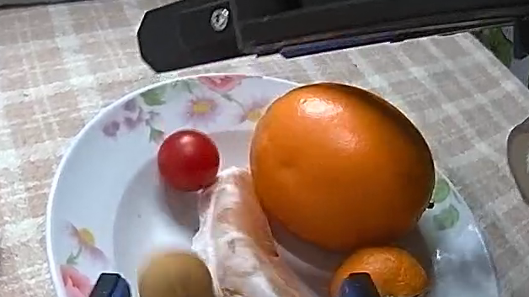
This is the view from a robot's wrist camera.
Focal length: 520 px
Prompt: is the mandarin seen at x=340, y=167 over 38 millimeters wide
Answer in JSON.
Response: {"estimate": true}

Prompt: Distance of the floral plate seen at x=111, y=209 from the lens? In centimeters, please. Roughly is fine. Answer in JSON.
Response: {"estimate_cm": 19}

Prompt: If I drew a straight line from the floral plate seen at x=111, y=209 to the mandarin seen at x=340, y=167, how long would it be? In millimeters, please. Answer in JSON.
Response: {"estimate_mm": 84}

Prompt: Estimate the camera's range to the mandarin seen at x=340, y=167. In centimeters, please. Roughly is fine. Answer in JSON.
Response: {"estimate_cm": 18}

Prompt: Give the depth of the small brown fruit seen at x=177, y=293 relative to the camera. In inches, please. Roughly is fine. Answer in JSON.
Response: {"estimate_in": 6}

